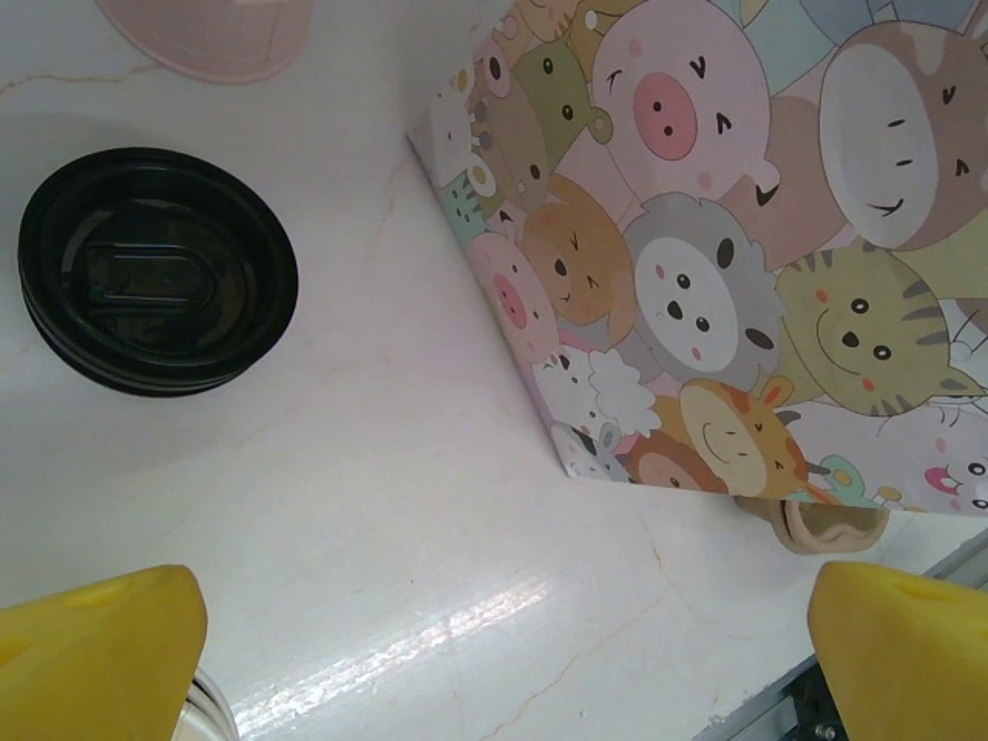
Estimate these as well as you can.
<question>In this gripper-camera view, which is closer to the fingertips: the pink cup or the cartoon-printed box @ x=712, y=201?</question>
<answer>the cartoon-printed box</answer>
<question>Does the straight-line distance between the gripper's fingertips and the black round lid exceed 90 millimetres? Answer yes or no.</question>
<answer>yes</answer>
